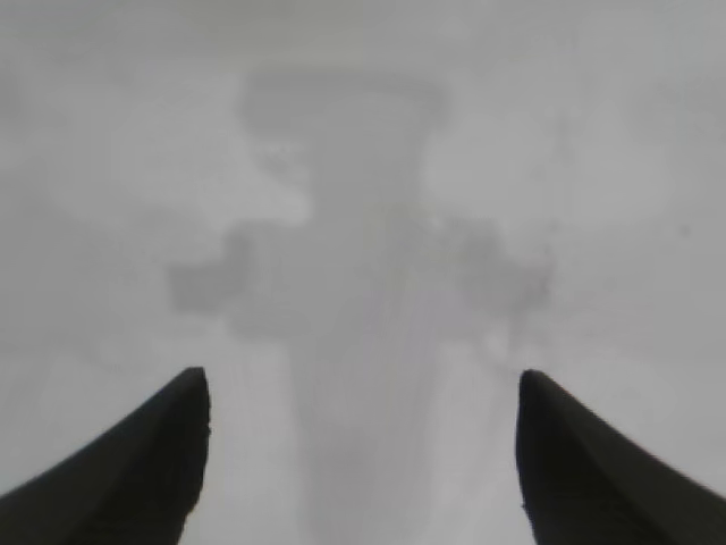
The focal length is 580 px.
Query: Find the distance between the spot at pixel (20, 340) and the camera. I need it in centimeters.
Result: ~23.9 cm
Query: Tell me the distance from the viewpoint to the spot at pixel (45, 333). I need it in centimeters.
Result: ~23.9 cm
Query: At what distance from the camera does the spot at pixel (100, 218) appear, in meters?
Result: ~0.232 m
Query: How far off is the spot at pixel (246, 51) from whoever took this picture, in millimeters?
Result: ~222 mm
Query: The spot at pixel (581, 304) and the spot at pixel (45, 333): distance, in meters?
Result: ~0.223 m
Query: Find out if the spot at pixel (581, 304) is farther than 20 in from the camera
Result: no
